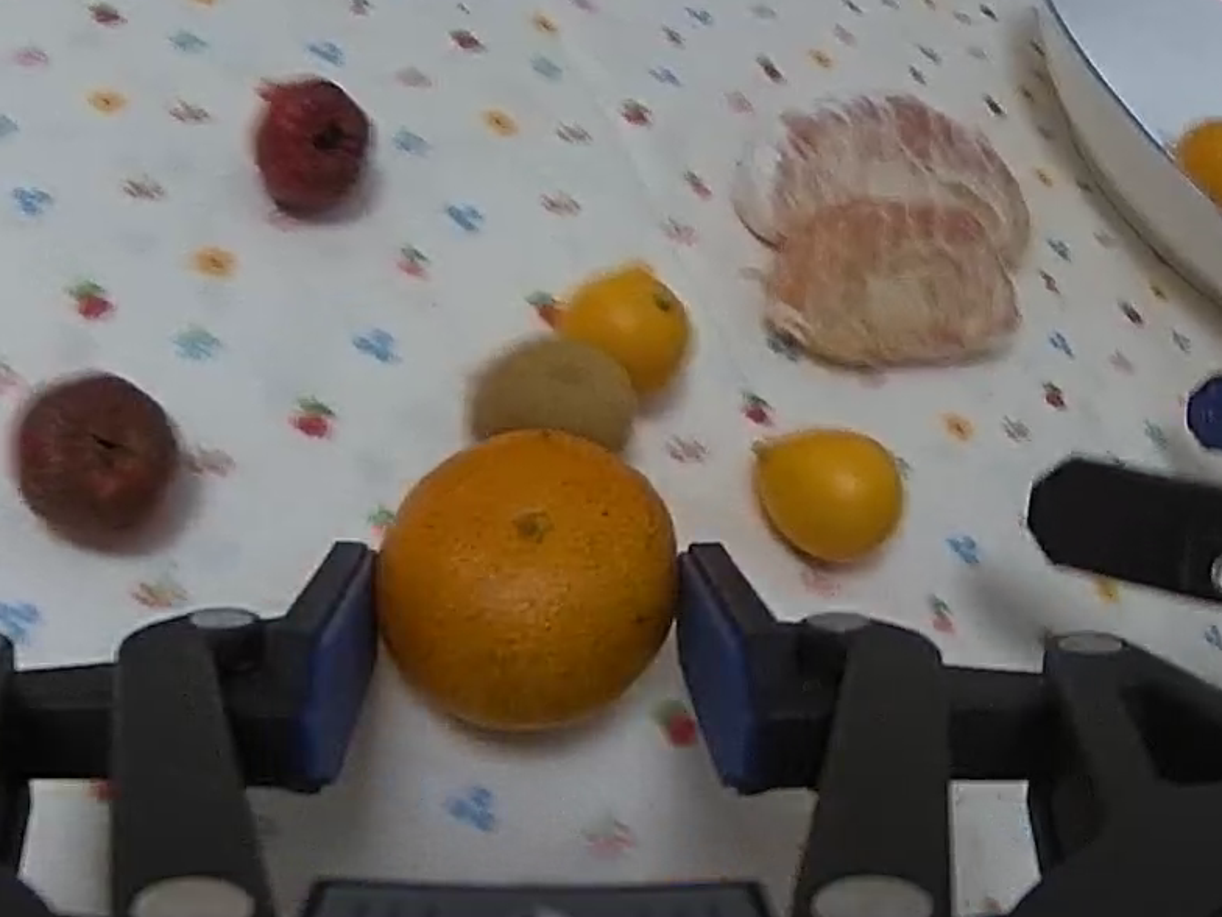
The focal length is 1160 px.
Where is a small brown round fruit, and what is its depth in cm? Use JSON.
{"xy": [98, 453], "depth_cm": 16.0}
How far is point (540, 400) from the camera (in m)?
0.190
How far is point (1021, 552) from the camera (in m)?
0.228
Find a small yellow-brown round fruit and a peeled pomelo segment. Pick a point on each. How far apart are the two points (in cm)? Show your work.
Small yellow-brown round fruit: pixel (549, 382), depth ≈ 19.1 cm
Peeled pomelo segment: pixel (897, 150), depth ≈ 28.6 cm
Offset across the image ≈ 10.4 cm
Depth offset = 28.6 - 19.1 = 9.5 cm
Total distance = √(offset across the image² + depth offset²) = √(10.4² + 9.5²) = 14.1 cm
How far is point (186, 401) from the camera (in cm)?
19.3
